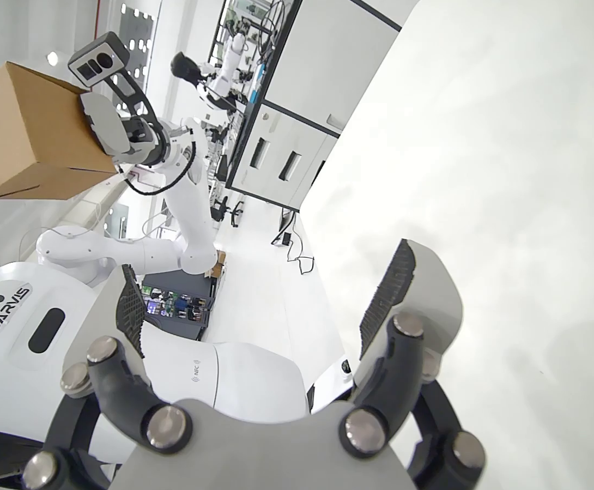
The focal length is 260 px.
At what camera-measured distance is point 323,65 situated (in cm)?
82.2

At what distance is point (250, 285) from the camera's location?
3.238m

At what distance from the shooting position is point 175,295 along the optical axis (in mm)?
4178

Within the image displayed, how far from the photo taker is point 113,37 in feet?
0.893

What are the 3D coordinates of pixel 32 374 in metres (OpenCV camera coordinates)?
(-0.318, 0.156, 0.269)

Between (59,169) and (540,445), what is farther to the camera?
(540,445)

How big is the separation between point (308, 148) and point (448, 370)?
875 mm

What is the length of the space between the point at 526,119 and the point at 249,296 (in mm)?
3106

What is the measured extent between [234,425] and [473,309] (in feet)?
1.084

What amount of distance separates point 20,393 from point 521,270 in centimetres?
57.3

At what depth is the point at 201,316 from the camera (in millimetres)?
4136

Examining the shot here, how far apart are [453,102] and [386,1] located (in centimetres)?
239.2

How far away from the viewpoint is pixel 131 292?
0.099 m

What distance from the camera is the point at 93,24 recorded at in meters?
4.595

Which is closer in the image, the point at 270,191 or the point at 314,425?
the point at 314,425

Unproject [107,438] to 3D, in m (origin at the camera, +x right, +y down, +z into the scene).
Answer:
(-0.258, 0.265, 0.315)

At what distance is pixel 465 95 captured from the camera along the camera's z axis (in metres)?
0.400

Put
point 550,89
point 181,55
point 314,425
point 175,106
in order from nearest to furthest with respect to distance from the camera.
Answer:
point 314,425 < point 550,89 < point 181,55 < point 175,106

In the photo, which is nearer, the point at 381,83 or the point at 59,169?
the point at 59,169

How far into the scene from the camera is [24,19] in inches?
121.00

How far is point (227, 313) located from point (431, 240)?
3824 mm

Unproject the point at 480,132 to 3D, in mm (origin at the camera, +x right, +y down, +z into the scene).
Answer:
(250, -154, 363)

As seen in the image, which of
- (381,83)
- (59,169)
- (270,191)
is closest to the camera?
(59,169)
